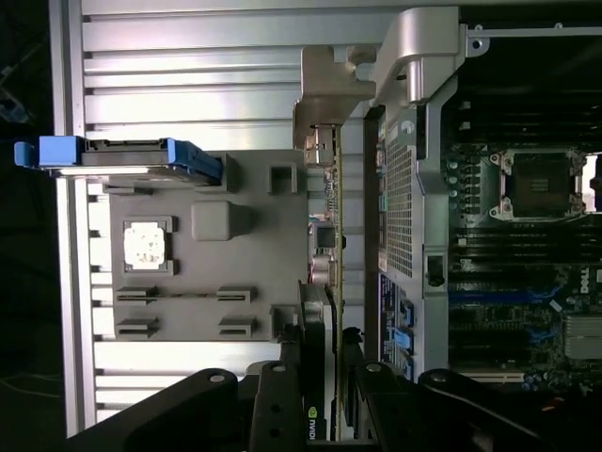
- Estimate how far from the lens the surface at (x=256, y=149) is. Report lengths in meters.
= 0.407
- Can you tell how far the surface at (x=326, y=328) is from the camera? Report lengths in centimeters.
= 13.6
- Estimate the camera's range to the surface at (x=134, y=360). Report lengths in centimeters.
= 42.2
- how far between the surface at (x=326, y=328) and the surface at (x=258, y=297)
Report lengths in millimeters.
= 281
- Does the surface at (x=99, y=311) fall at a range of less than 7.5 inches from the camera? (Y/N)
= N
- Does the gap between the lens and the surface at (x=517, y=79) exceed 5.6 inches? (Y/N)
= Y
